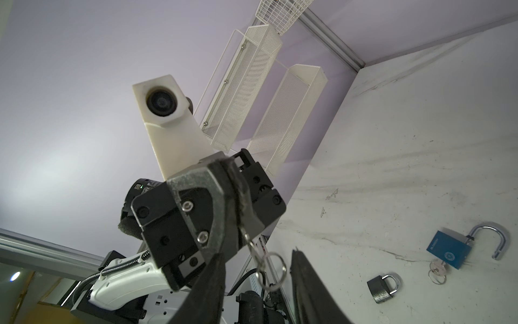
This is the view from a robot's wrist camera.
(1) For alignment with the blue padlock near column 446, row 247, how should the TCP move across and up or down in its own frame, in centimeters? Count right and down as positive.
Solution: +27.9, +14.2
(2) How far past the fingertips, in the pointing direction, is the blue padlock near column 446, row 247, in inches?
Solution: 4.5
